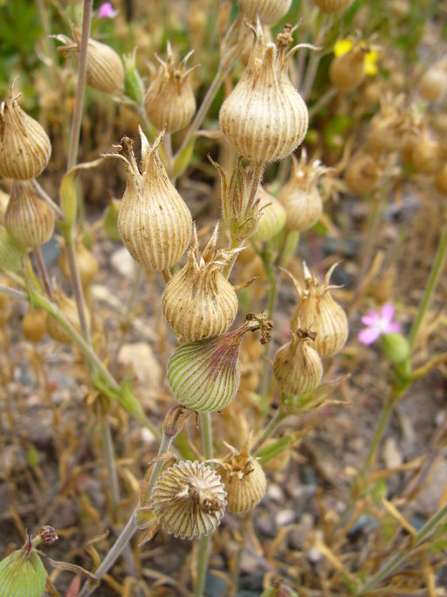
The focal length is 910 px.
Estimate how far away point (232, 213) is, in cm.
10.5
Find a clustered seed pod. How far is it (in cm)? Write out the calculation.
Position in the image: (264, 104)
Endpoints: (259, 22), (259, 162)
Apparent span = 162 - 22 = 140 px
Actual span ~ 1.5 cm
Distance from the camera = focal length * actual span / apparent span = 910 * 1.5 / 140 = 9.8 cm
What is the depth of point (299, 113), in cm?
10.1
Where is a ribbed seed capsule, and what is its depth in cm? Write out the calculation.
Position in the image: (151, 209)
Endpoints: (140, 130), (165, 268)
Apparent span = sqrt((165 - 140)**2 + (268 - 130)**2) = 140 px
Actual span ~ 1.6 cm
Distance from the camera = focal length * actual span / apparent span = 910 * 1.6 / 140 = 10.4 cm
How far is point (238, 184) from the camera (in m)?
0.10
